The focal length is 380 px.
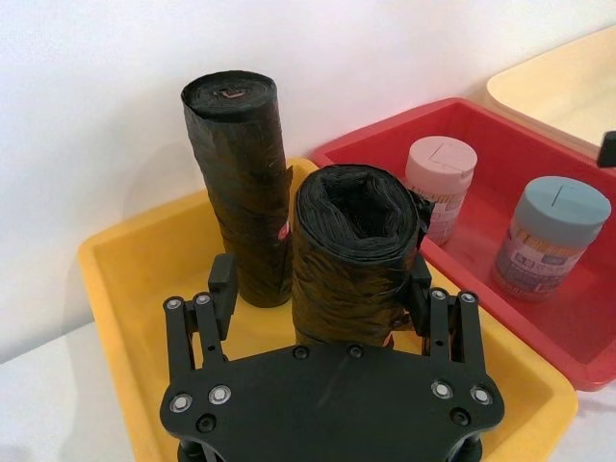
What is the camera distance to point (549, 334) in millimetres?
265

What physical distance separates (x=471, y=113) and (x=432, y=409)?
34.3 cm

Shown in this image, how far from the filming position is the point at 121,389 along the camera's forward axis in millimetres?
174

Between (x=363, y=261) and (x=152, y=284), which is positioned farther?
(x=152, y=284)

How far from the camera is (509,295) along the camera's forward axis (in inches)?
11.40

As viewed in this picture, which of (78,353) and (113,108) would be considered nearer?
(113,108)

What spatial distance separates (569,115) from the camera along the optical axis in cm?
49.0

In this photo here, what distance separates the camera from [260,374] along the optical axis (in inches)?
4.26

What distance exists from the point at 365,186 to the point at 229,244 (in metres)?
0.121

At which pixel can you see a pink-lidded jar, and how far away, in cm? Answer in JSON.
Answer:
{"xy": [440, 177], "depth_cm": 28.0}

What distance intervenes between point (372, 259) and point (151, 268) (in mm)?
206

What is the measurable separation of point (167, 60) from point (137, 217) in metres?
0.104

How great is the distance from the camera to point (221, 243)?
29.8 centimetres

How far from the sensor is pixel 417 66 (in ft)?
1.114

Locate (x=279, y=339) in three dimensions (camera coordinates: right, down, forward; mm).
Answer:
(-19, 76, 268)

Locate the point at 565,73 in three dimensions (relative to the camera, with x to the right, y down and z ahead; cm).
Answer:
(32.5, -20.0, 47.1)

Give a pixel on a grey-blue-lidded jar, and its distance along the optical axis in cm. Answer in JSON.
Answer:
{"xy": [553, 236], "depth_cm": 24.2}

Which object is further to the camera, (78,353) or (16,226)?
(78,353)

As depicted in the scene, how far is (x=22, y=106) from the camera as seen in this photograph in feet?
0.592
